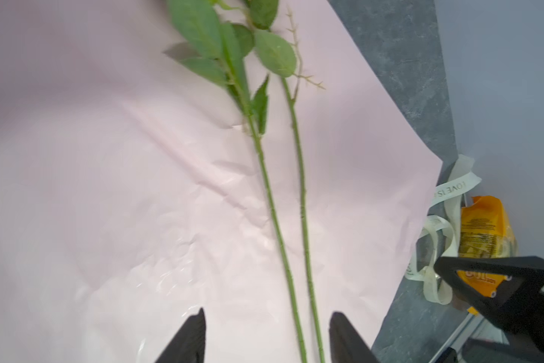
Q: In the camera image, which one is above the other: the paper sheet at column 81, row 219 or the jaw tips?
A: the paper sheet at column 81, row 219
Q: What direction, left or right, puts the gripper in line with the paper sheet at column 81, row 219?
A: left
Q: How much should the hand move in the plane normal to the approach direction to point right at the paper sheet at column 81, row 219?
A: 13.8 centimetres left / 2.4 centimetres down
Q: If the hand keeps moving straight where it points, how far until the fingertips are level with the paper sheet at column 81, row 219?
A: ~10.7 centimetres
